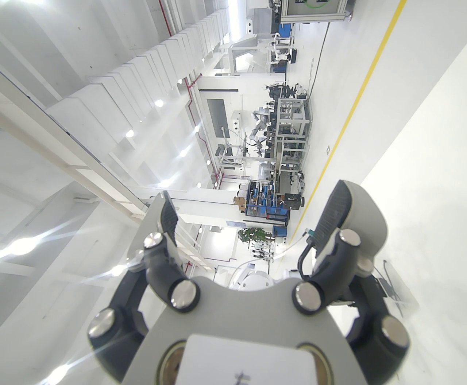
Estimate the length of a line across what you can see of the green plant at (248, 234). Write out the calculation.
Actual size ≈ 111.2 cm
Edges: (238, 236), (267, 233)
Size in pixels = sqrt((267 - 238)^2 + (236 - 233)^2) = 29 px
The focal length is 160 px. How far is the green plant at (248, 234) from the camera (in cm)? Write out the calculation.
Distance from the camera = focal length * actual size / size in pixels = 160 * 111.2 / 29 = 613.5 cm
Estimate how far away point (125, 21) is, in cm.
449.8
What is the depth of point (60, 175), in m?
4.06
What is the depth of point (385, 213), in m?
0.36
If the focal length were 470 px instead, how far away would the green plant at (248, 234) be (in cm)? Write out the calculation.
Distance from the camera = focal length * actual size / size in pixels = 470 * 111.2 / 29 = 1802.2 cm
